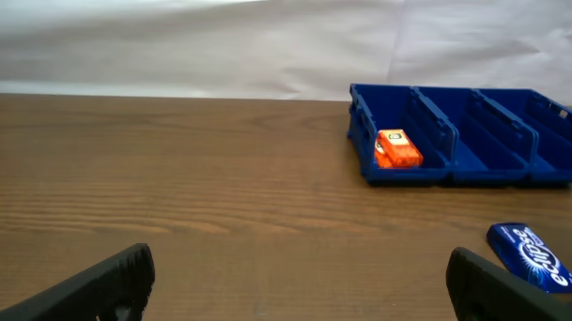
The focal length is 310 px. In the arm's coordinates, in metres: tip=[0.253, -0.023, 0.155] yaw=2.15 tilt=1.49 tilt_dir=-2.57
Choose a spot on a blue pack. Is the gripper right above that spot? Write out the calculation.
Blue pack: pixel (531, 261)
Going straight down, the gripper lands: below the image
Error right in the image ~ 0.210 m
Error up in the image ~ 0.128 m
Image right, in the arm's axes = (cos(yaw), sin(yaw)) = (cos(2.15), sin(2.15)) = (-0.547, 0.837)
Image up, in the arm's axes = (-sin(yaw), cos(yaw)) = (-0.837, -0.547)
Move = error right * image right + error up * image up = 0.210 * (-0.547, 0.837) + 0.128 * (-0.837, -0.547) = (-0.222, 0.106) m
Target = tip + move = (0.253, -0.023) + (-0.222, 0.106) = (0.031, 0.083) m
Length of the move = sqrt((-0.222)**2 + 0.106**2) = 0.246 m
Lined up (within 0.02 m)? 0.246 >= 0.02, so no
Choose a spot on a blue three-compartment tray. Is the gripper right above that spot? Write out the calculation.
Blue three-compartment tray: pixel (495, 136)
Going straight down, the gripper lands: below the image
Error right in the image ~ 0.266 m
Error up in the image ~ 0.323 m
Image right, in the arm's axes = (cos(yaw), sin(yaw)) = (cos(2.15), sin(2.15)) = (-0.547, 0.837)
Image up, in the arm's axes = (-sin(yaw), cos(yaw)) = (-0.837, -0.547)
Move = error right * image right + error up * image up = 0.266 * (-0.547, 0.837) + 0.323 * (-0.837, -0.547) = (-0.416, 0.046) m
Target = tip + move = (0.253, -0.023) + (-0.416, 0.046) = (-0.163, 0.023) m
Length of the move = sqrt((-0.416)**2 + 0.046**2) = 0.419 m
Lined up (within 0.02 m)? 0.419 >= 0.02, so no
